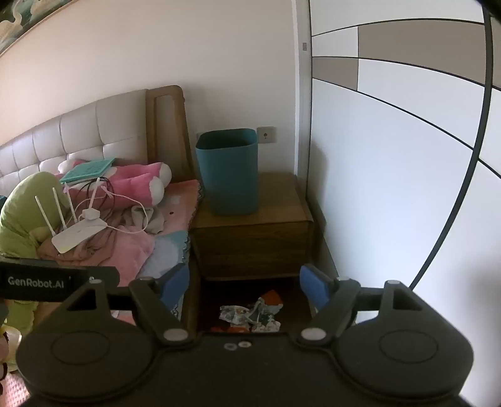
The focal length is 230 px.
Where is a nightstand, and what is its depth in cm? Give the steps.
Position in the image: (266, 243)
Opposite edges: (190, 230), (313, 222)
Span in pixels = √((313 - 190)² + (230 - 222)²) = 123 px
True span ≈ 46.2 cm
Distance = focal length · true span / span in pixels = 230 · 46.2 / 123 = 86.4 cm
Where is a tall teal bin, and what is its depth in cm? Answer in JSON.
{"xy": [227, 154], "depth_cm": 71.5}
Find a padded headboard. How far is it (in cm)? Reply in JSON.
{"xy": [117, 126], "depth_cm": 85.7}
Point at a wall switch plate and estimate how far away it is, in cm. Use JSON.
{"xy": [266, 135], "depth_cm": 103.6}
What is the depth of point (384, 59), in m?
0.34
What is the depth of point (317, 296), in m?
0.10
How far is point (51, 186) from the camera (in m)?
0.58
